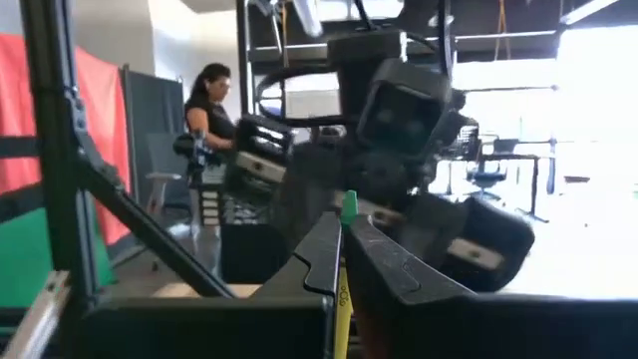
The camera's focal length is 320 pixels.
**Let me know whether the spot at (142, 263) is farther from the camera than 100 centimetres.**
Yes.

**distance from camera to the spot at (513, 26)? Roughly is fine. Spell it out.**
Three hundred seven centimetres.

**From where this photo was taken, how far away is the spot at (148, 181)? Roughly is fine. Spell it out.**
Three hundred five centimetres.

**The spot at (365, 296) and the spot at (599, 166): which one is nearer to the camera?**
The spot at (365, 296).

**Guess how far the spot at (577, 43) is from the lens. Roughly is fine. Spell it out.**
Three hundred three centimetres.

**Find the distance between the spot at (583, 133) and the camera. Roughly is fine. Spell it out.**
Three hundred ten centimetres.

**What's the spatial distance between the spot at (513, 26) and the spot at (583, 133)? Roughly is fine. Spell it out.**
One hundred twenty-four centimetres.

